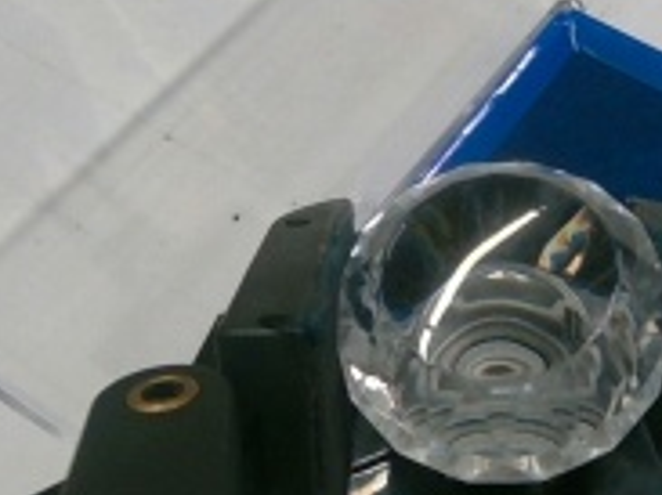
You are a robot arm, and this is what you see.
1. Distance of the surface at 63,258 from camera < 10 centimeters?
no
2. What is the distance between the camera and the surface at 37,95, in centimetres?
21.1
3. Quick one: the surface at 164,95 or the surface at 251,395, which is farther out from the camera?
surface at 164,95
